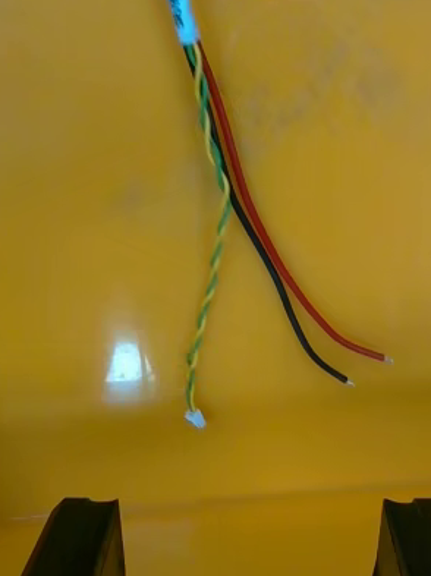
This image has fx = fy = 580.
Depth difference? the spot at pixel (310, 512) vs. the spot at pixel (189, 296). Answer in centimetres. 3.0 cm
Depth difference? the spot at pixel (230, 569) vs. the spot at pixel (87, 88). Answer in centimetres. 4.6 cm
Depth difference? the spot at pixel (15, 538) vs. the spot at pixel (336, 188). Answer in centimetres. 6.3 cm
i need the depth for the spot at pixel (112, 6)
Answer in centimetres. 12.1 cm
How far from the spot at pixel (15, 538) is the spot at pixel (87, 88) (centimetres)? 15.0 cm
